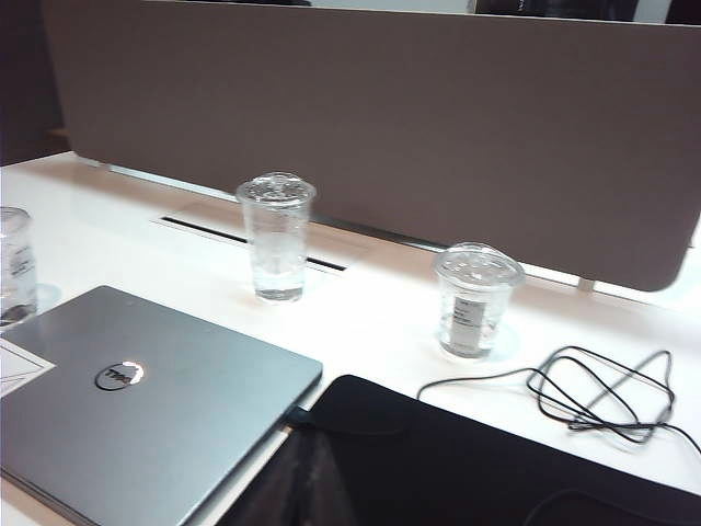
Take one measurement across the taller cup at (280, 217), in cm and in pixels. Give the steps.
Real size ≈ 16.5 cm
Endpoints: (271, 172), (296, 299)
Size in the image = sqrt((296 - 271)^2 + (299 - 172)^2) = 129 px
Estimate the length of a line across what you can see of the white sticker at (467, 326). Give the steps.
Real size ≈ 2.8 cm
Endpoints: (453, 324), (480, 328)
Size in the image = sqrt((480 - 453)^2 + (328 - 324)^2) = 27 px
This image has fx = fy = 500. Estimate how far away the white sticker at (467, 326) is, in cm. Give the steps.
Distance = focal length * real size / size in the image = 500 * 2.8 / 27 = 51.9 cm
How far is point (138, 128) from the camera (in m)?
1.003
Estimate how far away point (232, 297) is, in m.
0.653
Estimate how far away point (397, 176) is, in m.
0.771
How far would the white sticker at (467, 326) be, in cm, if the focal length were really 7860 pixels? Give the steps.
Distance = focal length * real size / size in the image = 7860 * 2.8 / 27 = 815.1 cm
